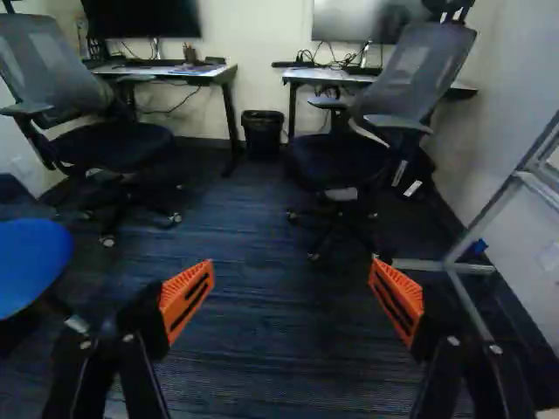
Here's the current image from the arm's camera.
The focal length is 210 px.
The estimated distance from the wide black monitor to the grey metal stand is 242 cm.
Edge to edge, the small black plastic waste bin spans 32 cm.
